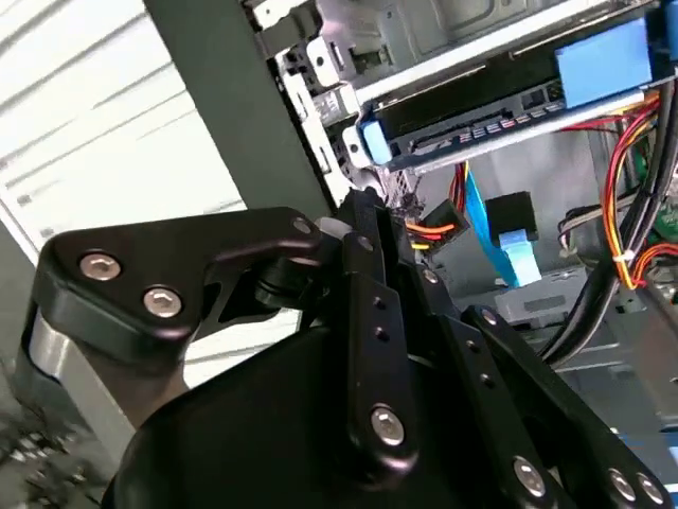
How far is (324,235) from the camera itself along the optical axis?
0.118m

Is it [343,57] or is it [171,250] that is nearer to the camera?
[171,250]

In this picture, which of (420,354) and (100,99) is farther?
(100,99)

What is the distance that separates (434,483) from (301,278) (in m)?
0.058

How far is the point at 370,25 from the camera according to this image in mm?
247

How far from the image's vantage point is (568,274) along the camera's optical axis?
0.278 metres

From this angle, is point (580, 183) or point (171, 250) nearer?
point (171, 250)

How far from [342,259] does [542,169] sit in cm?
26.2

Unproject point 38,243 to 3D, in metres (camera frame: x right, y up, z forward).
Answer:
(-0.338, 0.010, 0.470)

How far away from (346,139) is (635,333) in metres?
0.211

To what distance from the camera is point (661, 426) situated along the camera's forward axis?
0.193 meters

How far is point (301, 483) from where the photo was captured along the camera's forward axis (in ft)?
0.192

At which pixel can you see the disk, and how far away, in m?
(477,118), 0.163 m

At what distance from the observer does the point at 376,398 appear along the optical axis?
0.067 meters

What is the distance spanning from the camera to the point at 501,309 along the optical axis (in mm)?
300

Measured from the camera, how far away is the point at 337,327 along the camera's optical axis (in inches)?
3.43

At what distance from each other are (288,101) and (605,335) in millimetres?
233

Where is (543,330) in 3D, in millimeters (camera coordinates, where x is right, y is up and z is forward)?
(170, -64, 342)
